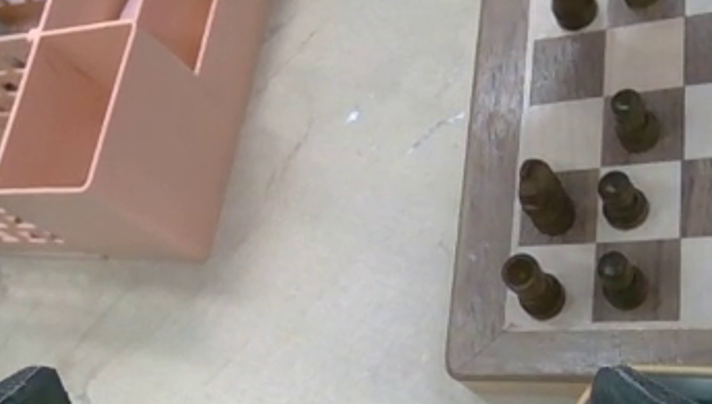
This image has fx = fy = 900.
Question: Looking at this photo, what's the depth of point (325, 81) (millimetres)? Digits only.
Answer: 460

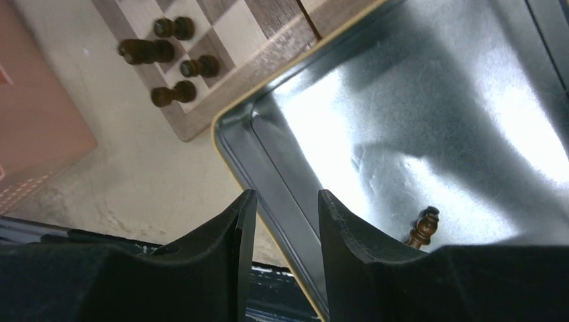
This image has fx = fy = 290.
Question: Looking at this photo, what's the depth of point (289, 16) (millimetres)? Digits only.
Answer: 172

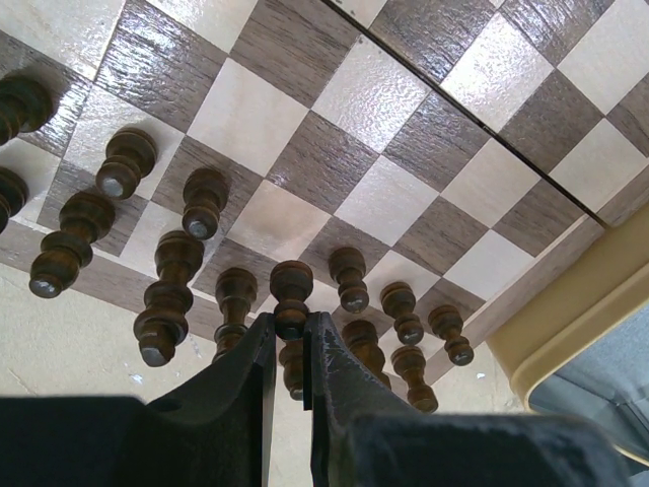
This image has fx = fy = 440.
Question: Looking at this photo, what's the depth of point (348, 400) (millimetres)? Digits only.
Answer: 75

